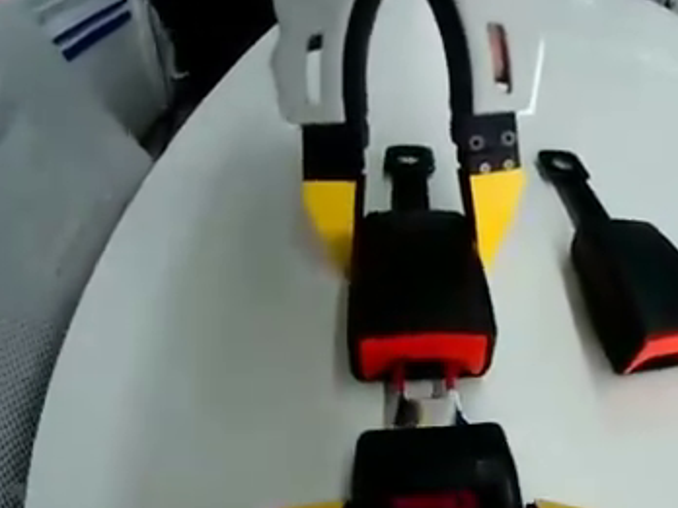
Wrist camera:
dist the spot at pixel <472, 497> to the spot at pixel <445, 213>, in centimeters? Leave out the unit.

11.5

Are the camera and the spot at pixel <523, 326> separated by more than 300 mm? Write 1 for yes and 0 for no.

0

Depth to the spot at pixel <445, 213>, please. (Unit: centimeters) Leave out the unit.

17.1

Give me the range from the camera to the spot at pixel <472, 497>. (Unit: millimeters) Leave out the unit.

94

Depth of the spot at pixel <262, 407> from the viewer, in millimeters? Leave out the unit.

148

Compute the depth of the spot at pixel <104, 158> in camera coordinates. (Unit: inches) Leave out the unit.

10.2

